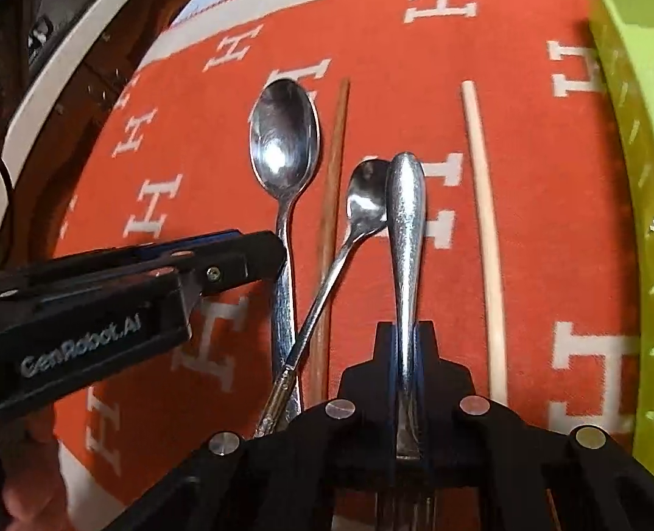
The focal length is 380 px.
<question>If I'm looking through this camera, how far away is point (273,391), in millimetres? Digits only.</question>
<answer>142</answer>
<question>What distance is there between point (148,19) and point (532,373), in millimetres? Digits only.</question>
<answer>667</answer>
<question>What is the depth separation between point (212,105) and point (148,19), the farther of the two, in millimetres? Digits only.</question>
<answer>218</answer>
<question>Let me know the depth of point (562,293). I need it in millimetres. Digits only.</question>
<answer>111</answer>
<question>what is distance of point (260,17) to the camera
I need it in millimetres. Digits only.</question>
<answer>268</answer>
